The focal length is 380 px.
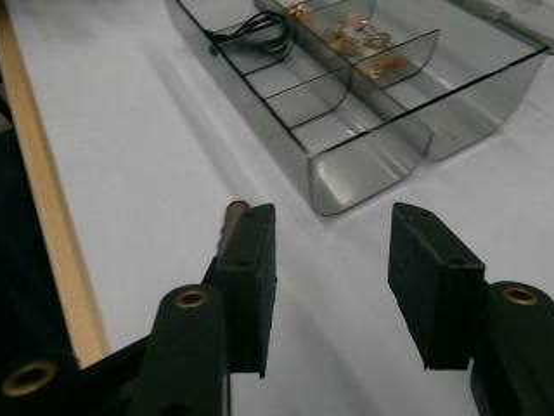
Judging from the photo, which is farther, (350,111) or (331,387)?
(350,111)

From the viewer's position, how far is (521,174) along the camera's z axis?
0.561ft

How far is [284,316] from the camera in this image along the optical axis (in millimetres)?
143

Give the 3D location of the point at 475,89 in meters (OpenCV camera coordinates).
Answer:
(0.080, -0.048, 0.146)

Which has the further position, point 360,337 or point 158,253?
point 158,253

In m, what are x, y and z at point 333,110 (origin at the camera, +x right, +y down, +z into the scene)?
(0.031, -0.054, 0.205)

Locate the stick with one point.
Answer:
(232, 222)

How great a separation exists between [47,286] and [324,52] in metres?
0.22

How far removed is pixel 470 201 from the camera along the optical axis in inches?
6.49

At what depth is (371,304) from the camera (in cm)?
14.2

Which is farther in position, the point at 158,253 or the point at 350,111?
the point at 350,111

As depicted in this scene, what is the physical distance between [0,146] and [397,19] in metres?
0.32

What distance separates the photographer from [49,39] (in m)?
0.29

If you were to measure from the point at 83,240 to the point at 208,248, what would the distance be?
58mm

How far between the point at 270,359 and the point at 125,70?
210mm

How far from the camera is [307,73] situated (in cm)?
22.8

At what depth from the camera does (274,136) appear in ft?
0.53

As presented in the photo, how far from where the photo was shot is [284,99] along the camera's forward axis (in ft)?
0.60
